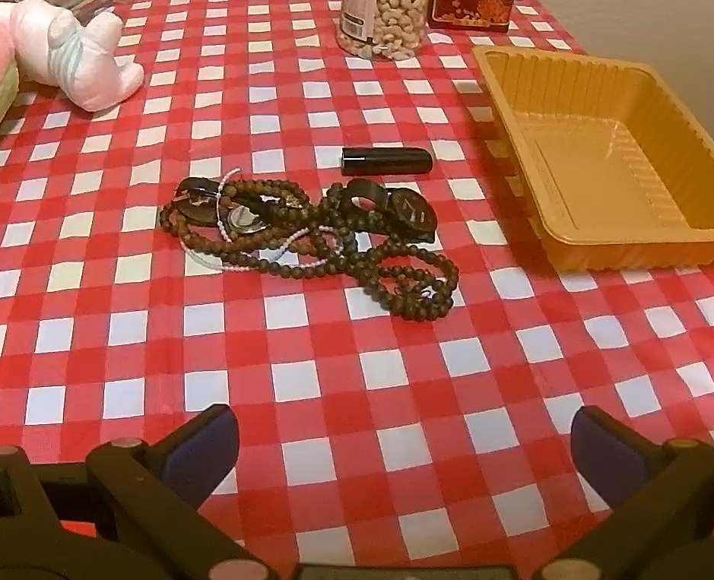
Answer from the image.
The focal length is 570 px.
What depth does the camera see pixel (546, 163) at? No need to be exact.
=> About 19 inches from the camera.
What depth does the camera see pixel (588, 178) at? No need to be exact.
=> About 19 inches from the camera.
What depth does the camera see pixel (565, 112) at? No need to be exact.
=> About 21 inches from the camera.
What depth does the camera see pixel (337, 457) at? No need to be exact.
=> About 12 inches from the camera.
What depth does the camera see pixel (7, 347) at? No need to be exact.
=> About 13 inches from the camera.
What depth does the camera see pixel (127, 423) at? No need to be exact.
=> About 12 inches from the camera.
